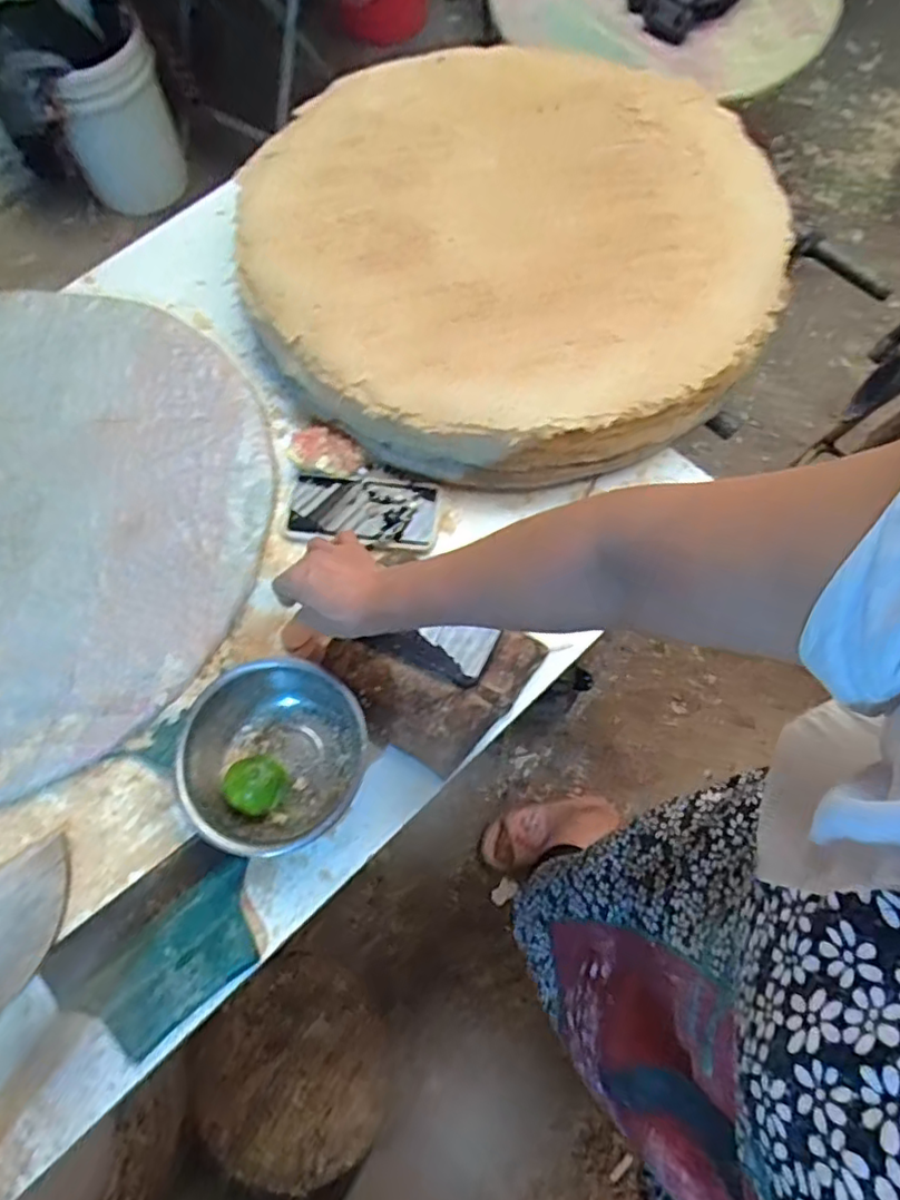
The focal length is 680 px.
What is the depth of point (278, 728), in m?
0.582
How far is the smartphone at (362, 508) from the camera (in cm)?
73.3
